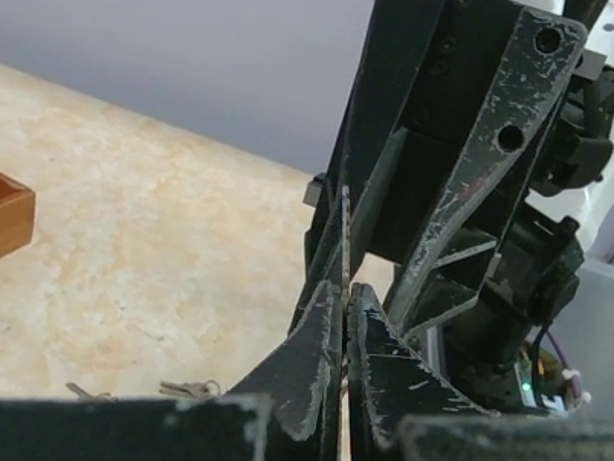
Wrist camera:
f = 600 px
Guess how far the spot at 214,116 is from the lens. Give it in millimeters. It's 775 mm away.
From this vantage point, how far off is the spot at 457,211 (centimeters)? I'd say 17 cm.
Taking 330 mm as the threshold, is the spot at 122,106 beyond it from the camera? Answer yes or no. Yes.
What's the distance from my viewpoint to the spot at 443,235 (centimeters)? About 17 cm from the camera.
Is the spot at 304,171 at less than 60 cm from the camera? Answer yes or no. No.
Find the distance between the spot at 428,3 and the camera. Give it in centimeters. 19 cm.
